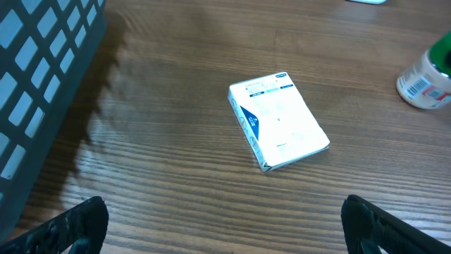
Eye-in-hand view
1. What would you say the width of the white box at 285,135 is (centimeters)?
Looks like 8.0 cm.
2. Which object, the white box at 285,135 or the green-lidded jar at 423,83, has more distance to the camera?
I think the green-lidded jar.
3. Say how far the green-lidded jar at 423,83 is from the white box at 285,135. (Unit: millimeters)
Looks like 202 mm.
